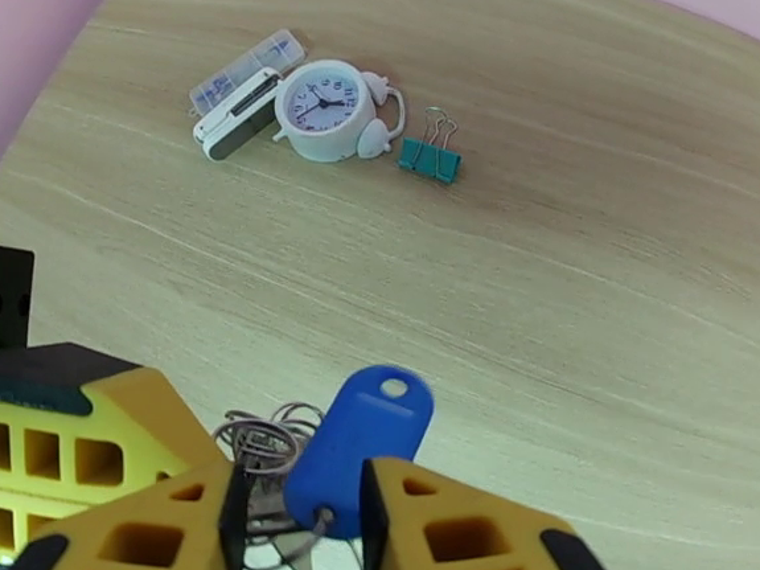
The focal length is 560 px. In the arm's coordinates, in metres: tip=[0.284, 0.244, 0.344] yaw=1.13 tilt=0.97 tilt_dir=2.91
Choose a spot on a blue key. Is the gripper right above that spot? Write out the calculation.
Blue key: at (360, 437)
Going straight down, the gripper lands at: (324, 482)
Error right in the picture ≈ 0.006 m
Error up in the picture ≈ 0.010 m
Picture right, in the arm's axes = (cos(yaw), sin(yaw)) = (cos(1.13), sin(1.13)) = (0.427, 0.904)
Picture up, in the arm's axes = (-sin(yaw), cos(yaw)) = (-0.904, 0.427)
Move = error right * picture right + error up * picture up = 0.006 * (0.427, 0.904) + 0.010 * (-0.904, 0.427) = (-0.006, 0.010) m
Goal = tip + move = (0.284, 0.244) + (-0.006, 0.010) = (0.278, 0.254) m
Distance to move = sqrt((-0.006)^2 + 0.010^2) = 0.012 m
Lined up (within 0.02 m)? 0.012 < 0.02, so yes
